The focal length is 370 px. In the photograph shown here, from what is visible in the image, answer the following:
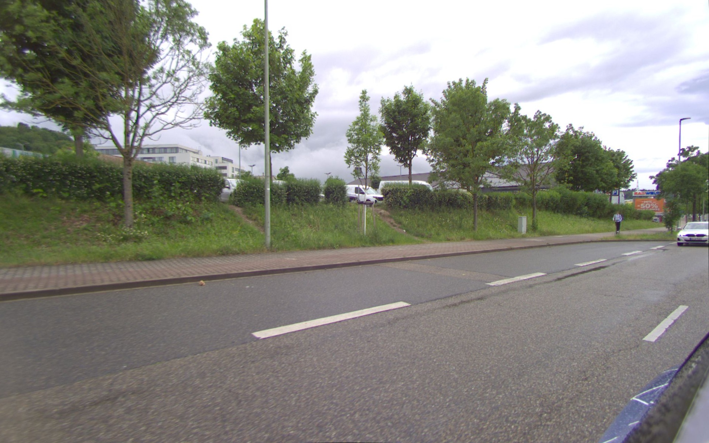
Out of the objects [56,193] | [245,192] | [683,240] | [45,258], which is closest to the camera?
[45,258]

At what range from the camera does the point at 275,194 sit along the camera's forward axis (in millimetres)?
17035

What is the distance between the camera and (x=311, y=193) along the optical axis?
18.6 metres

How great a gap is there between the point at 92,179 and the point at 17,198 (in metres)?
1.98

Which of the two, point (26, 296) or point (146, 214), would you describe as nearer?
point (26, 296)

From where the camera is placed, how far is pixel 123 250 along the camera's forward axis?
9.87 metres

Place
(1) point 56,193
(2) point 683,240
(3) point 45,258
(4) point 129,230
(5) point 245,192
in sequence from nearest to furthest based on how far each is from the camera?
(3) point 45,258 → (4) point 129,230 → (1) point 56,193 → (5) point 245,192 → (2) point 683,240

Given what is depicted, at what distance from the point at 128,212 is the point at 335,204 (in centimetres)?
962

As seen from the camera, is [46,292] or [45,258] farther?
[45,258]

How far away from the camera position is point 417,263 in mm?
11311

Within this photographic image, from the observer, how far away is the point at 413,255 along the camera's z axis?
12373 mm

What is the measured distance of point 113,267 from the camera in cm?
870

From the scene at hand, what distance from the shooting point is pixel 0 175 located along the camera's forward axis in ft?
36.2

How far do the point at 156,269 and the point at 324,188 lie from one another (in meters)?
12.0

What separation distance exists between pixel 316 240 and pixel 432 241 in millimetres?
6382

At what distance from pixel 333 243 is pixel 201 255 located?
16.0 ft

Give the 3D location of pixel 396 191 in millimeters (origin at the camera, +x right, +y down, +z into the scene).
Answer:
(2827, -1511, 22262)

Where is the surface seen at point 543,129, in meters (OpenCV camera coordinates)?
(13.92, -6.11, 26.38)

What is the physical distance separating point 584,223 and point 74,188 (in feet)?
138

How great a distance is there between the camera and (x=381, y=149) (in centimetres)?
1707

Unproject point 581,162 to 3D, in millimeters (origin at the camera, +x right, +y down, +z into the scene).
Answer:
(31170, -7077, 49397)

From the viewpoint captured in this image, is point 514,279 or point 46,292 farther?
point 514,279

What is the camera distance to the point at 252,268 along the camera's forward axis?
9002mm
